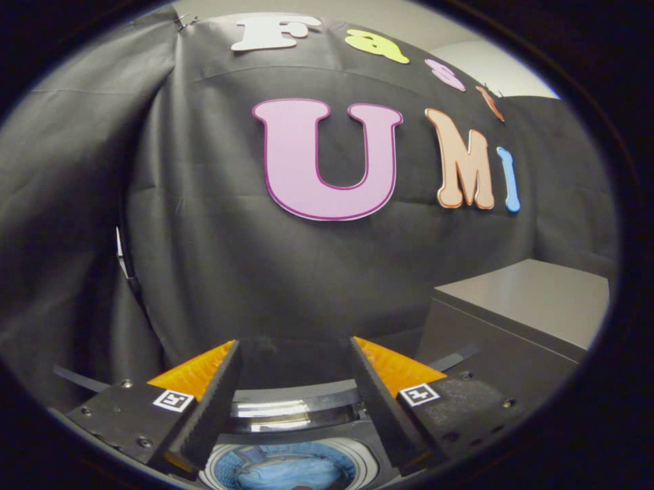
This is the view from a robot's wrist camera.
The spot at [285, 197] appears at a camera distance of 403 millimeters.
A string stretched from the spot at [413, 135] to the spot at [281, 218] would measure 372 millimeters.
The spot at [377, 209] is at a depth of 446 millimeters.
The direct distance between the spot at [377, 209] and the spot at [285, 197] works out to 186 millimeters.
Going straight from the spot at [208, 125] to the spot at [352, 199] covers 341 millimeters.
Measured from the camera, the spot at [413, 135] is 429 millimeters away.
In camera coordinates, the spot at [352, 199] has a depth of 430 millimeters.
